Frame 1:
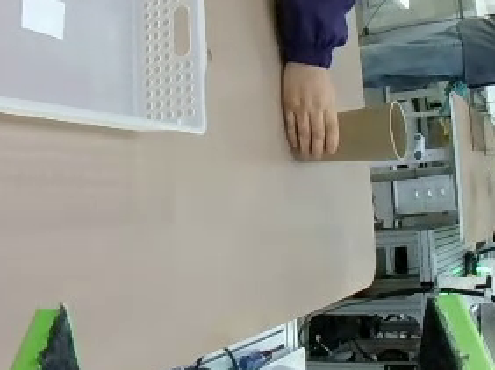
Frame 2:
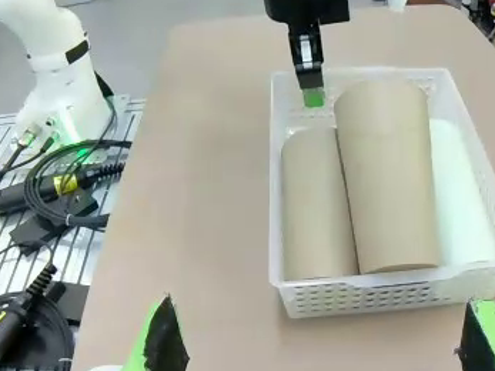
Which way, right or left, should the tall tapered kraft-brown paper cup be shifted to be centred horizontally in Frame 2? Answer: left
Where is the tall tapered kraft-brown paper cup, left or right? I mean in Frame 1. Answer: right
